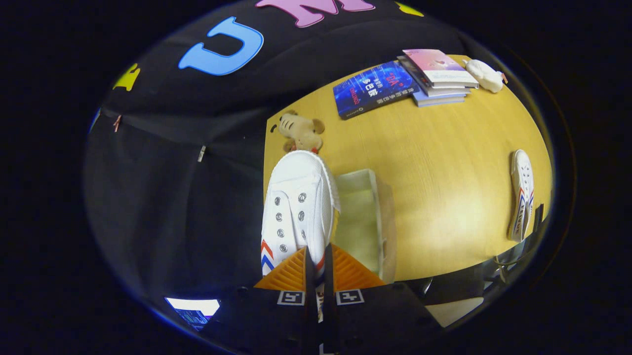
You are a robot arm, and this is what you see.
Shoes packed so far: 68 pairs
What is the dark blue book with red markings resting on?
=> The dark blue book is resting on the table.
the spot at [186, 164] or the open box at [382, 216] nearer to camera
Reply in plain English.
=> Of the spot at [186, 164] and the open box at [382, 216], the lower depth value goes to the open box at [382, 216].
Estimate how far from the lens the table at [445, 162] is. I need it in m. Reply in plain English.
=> The table at [445, 162] sits 0.298 m from the camera.
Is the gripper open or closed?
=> The gripper appears to be closed, with its two jaws close together.
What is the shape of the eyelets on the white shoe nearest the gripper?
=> The eyelets on the shoe are round.
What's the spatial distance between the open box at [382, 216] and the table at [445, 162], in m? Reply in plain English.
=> The open box at [382, 216] and the table at [445, 162] are 0.243 m apart.
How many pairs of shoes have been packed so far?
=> So far, 68 pairs of shoes have been packed.
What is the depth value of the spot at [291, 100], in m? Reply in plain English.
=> In camera coordinates, the spot at [291, 100] has a depth of 0.709 m.
